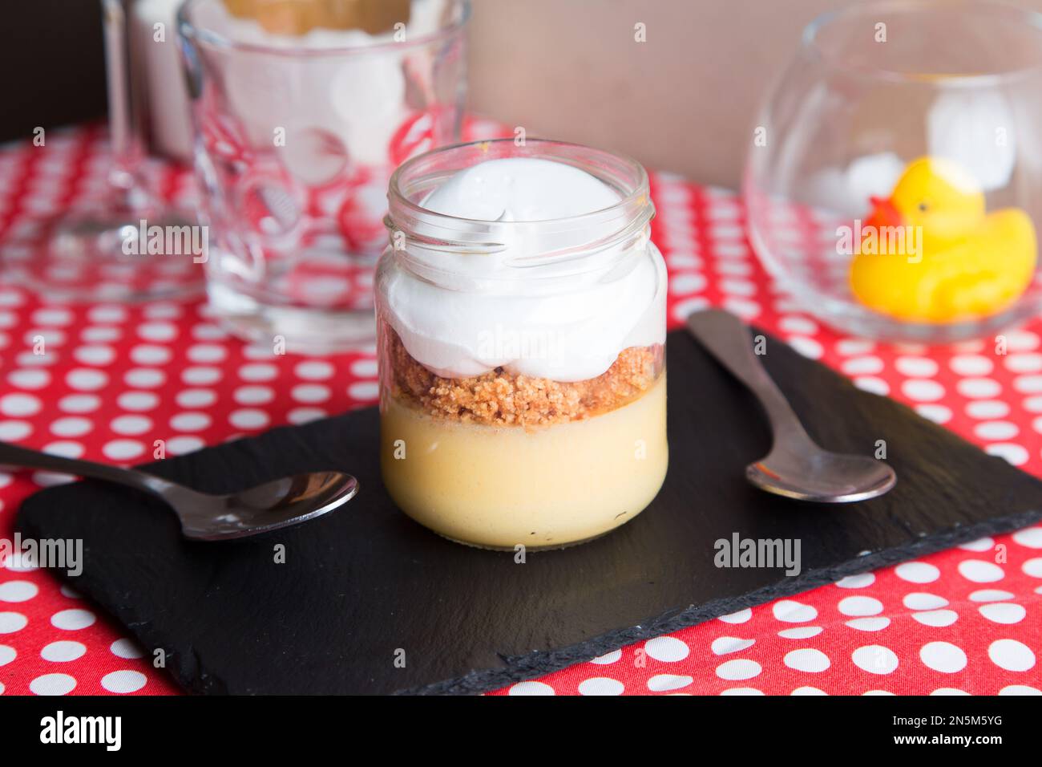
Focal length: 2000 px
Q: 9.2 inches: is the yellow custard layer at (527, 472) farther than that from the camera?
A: Yes.
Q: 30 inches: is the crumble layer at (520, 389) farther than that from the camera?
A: No.
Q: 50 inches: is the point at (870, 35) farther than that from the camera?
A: No.
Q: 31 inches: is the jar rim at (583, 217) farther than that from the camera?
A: No.
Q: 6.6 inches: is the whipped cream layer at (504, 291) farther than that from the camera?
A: Yes.
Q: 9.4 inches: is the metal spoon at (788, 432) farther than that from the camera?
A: Yes.
